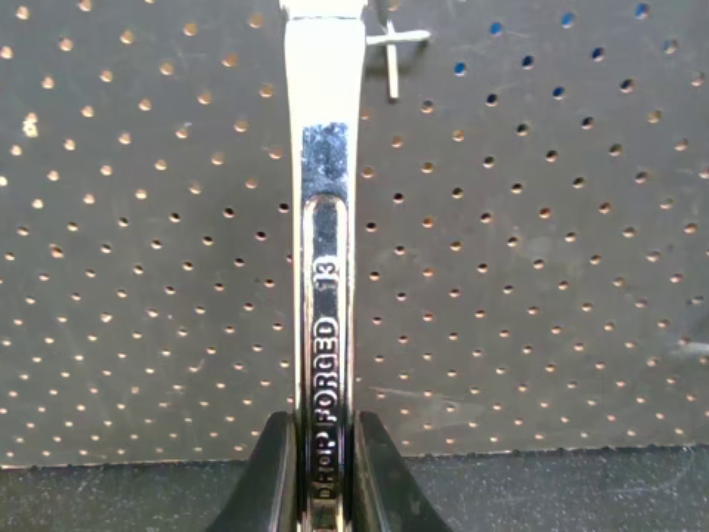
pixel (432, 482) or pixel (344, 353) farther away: pixel (432, 482)
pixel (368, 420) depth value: 9.0 centimeters
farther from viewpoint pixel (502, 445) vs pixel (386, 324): pixel (502, 445)
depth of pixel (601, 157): 21.0 centimeters
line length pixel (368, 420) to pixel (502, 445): 23.6 centimeters
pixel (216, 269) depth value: 23.3 centimeters
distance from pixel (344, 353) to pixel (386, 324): 16.5 centimeters
